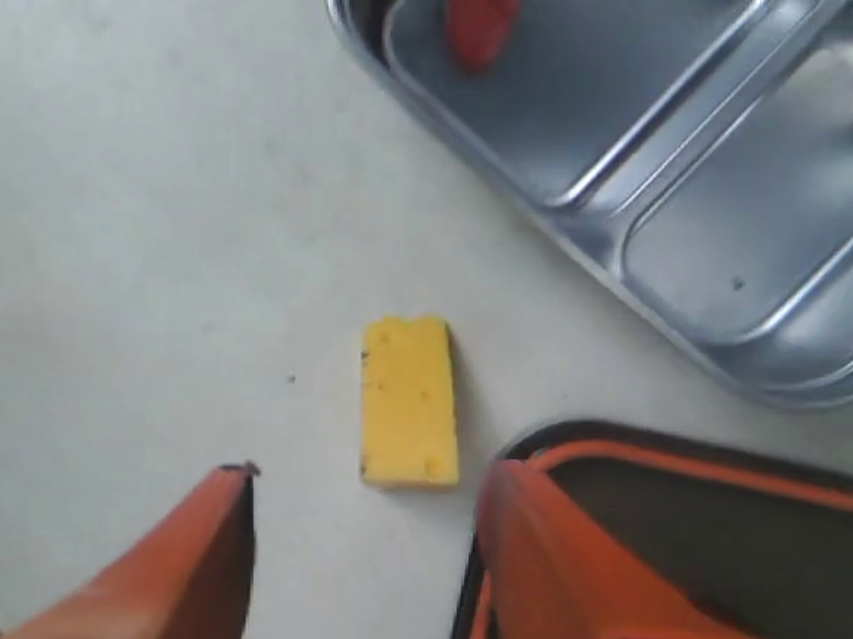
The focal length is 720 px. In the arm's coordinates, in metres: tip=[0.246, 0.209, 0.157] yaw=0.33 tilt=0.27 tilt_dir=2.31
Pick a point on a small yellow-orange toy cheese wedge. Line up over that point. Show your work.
Small yellow-orange toy cheese wedge: at (408, 423)
Spot straight below the gripper: (415, 370)
Offset right in the picture ≈ -0.001 m
Offset up in the picture ≈ -0.016 m
Picture right, in the arm's axes = (cos(yaw), sin(yaw)) = (cos(0.33), sin(0.33)) = (0.946, 0.324)
Picture up, in the arm's axes = (-sin(yaw), cos(yaw)) = (-0.324, 0.946)
Move = offset right * picture right + offset up * picture up = -0.001 * (0.946, 0.324) + (-0.016) * (-0.324, 0.946) = (0.004, -0.015) m
New position = tip + move = (0.246, 0.209) + (0.004, -0.015) = (0.250, 0.194) m
Length of the move = sqrt(0.004^2 + (-0.015)^2) = 0.016 m
Lined up before the move (within 0.02 m)? 0.016 < 0.02, so yes
